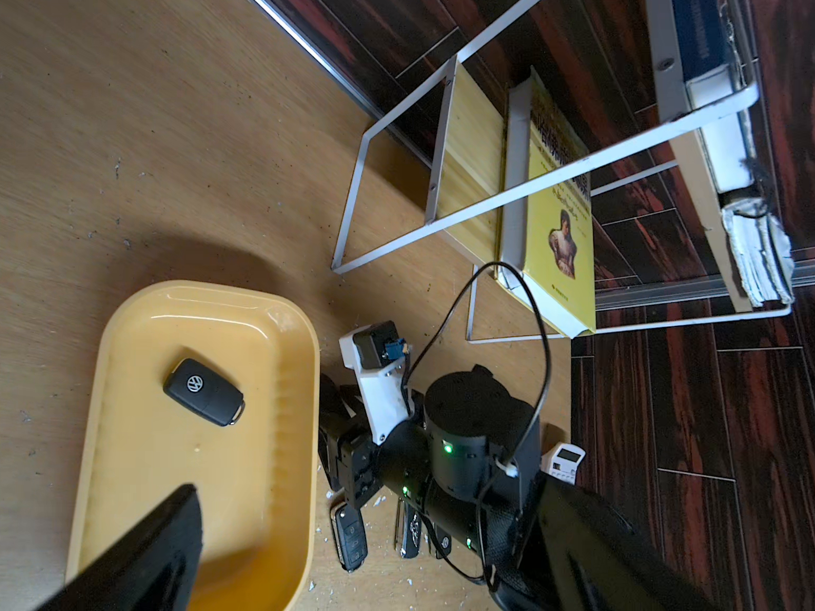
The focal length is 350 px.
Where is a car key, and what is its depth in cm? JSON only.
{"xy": [195, 385], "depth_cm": 30.7}
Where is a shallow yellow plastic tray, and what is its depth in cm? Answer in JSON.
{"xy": [153, 447], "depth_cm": 29.7}
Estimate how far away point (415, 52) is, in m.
0.462
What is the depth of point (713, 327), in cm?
72.8
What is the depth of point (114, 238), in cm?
30.0
